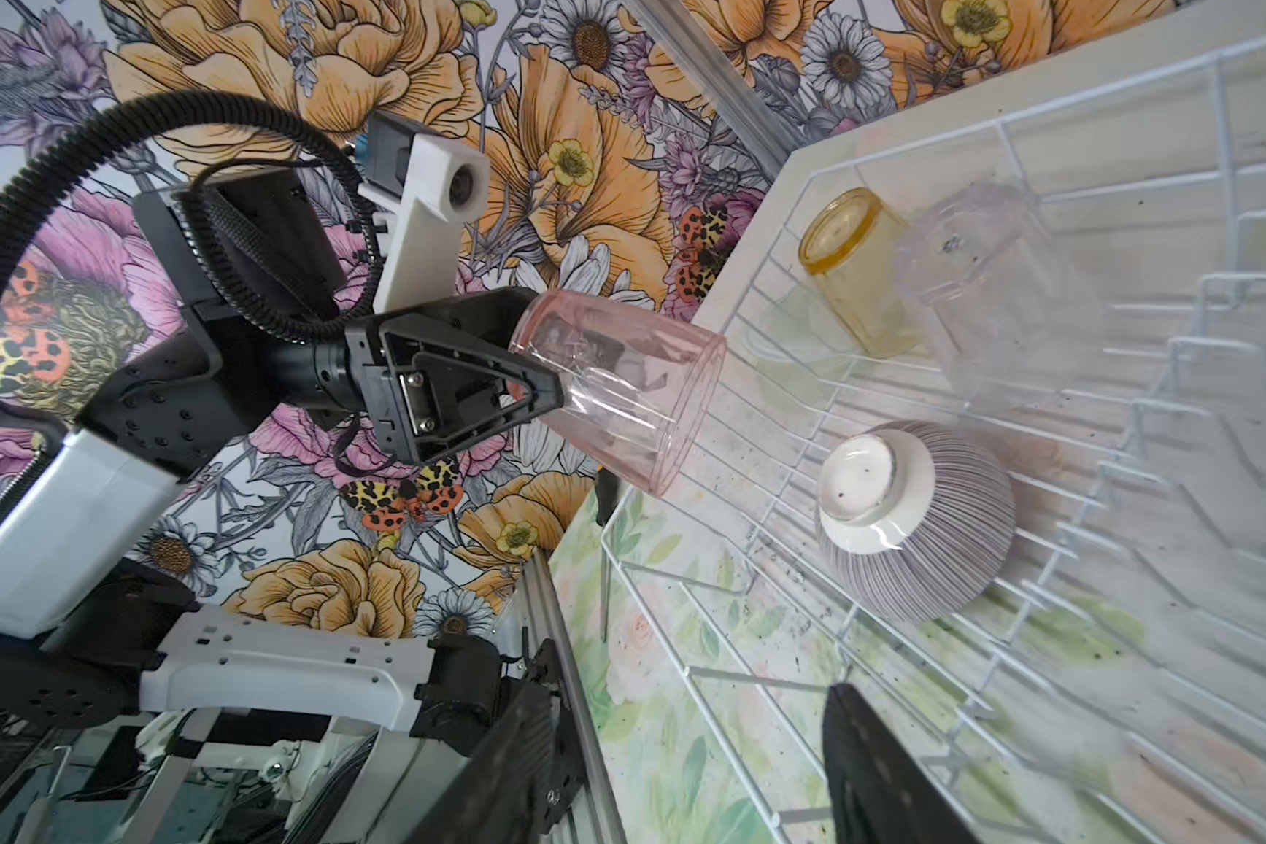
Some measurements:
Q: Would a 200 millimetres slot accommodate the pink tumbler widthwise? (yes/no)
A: yes
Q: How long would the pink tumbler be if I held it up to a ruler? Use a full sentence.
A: At its longest, the pink tumbler measures roughly 97 millimetres.
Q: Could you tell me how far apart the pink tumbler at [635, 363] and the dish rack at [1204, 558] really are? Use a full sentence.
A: The pink tumbler at [635, 363] and the dish rack at [1204, 558] are 259 millimetres apart.
